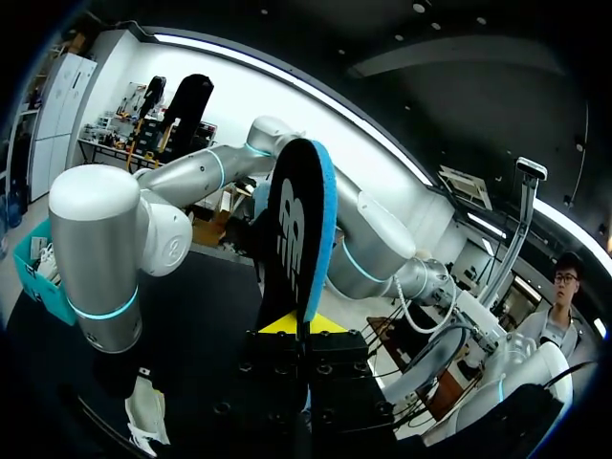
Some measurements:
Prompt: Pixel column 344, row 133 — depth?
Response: Around 3247 mm.

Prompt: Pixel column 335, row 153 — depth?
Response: Around 3339 mm.

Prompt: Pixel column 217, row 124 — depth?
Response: Around 2488 mm.

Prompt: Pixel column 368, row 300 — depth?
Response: Around 3134 mm.

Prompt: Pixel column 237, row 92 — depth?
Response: Around 2370 mm.

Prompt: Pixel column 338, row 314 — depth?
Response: Around 2409 mm.

